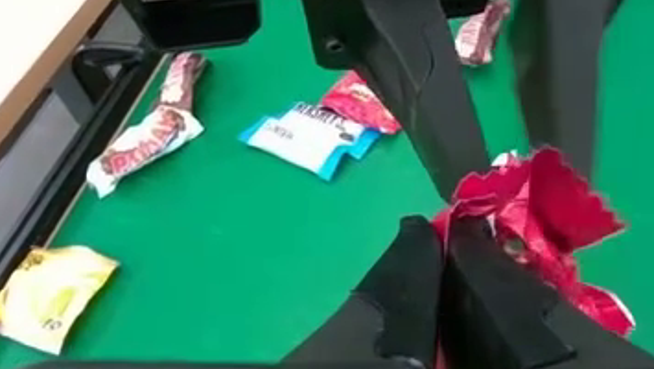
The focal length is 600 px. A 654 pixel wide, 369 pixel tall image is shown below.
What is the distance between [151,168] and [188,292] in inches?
5.32

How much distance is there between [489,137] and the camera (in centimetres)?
44.7

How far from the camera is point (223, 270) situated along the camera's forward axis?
42.2cm

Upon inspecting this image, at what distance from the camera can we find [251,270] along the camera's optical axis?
0.416 m

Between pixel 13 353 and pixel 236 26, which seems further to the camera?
pixel 13 353

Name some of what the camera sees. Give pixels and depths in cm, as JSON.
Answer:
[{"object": "crumpled red candy packet", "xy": [542, 213], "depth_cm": 11.2}]

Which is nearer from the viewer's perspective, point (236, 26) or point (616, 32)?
point (236, 26)

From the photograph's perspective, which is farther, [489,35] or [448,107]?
[489,35]

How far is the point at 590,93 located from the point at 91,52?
0.579m

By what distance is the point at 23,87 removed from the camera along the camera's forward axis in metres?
0.624

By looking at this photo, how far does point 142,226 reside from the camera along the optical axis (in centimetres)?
46.8

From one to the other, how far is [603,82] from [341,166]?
0.219 metres

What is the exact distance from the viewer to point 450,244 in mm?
94

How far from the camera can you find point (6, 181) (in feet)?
1.836

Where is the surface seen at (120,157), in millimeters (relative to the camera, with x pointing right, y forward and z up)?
(-165, 494, 22)

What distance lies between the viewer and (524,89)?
0.150 m

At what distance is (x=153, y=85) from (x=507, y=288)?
55.8cm

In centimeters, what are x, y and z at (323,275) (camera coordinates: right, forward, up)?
(-0.2, 40.0, -6.0)
